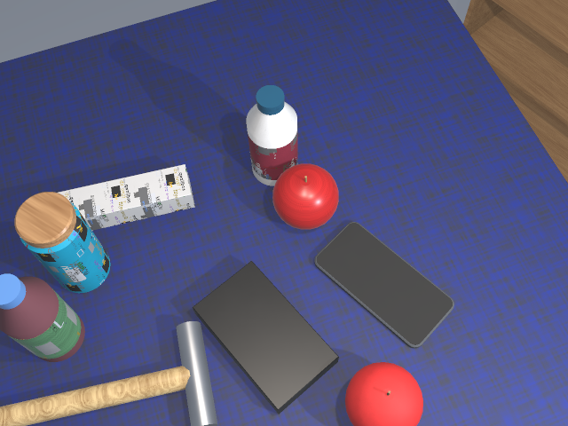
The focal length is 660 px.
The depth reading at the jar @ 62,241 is sixty-four centimetres.
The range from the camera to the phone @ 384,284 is seventy-four centimetres.
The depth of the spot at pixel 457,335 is seventy-two centimetres.
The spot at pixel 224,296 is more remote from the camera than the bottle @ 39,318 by ten centimetres.
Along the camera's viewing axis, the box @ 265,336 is seventy centimetres out.
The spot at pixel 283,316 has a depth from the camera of seventy-one centimetres.
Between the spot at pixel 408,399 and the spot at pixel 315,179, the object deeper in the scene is the spot at pixel 315,179.
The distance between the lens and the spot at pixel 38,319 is sixty-two centimetres.
